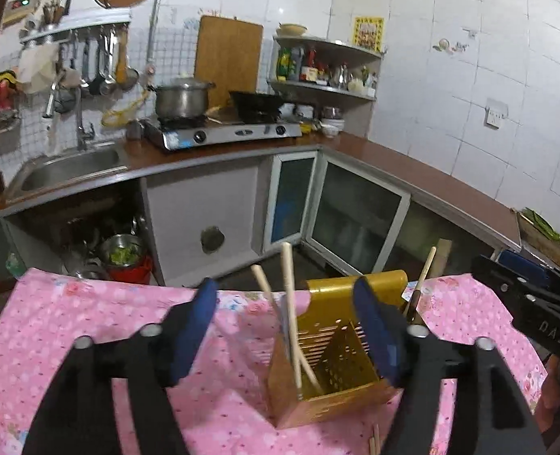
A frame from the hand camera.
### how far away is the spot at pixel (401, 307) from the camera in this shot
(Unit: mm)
239 millimeters or so.

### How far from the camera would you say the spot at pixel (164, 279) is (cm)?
The depth is 108.3 centimeters.

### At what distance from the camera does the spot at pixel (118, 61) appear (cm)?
81.0 centimeters from the camera.

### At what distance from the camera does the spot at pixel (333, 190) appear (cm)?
It's roughly 133.3 centimeters from the lens.

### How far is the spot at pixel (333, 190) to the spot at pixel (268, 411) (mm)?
That's roughly 1214 millimeters.

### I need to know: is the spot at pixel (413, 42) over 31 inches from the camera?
Yep

